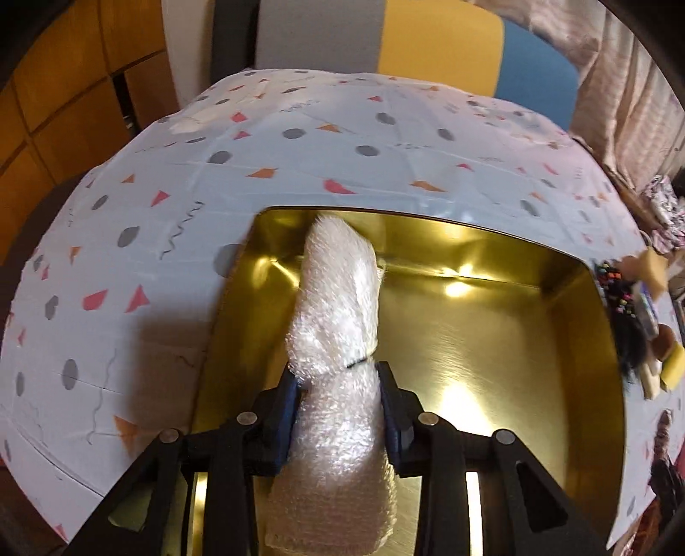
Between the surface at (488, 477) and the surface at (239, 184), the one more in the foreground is the surface at (488, 477).
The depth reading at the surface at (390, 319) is 17.5 cm.
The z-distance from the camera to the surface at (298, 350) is 10.9 cm.
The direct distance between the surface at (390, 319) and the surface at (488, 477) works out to 12.7 cm.
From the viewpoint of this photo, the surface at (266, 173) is 24.7 cm away.
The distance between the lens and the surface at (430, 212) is 22.3 cm.
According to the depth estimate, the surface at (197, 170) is 25.5 cm from the camera.
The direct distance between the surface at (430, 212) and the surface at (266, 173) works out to 16.9 cm.
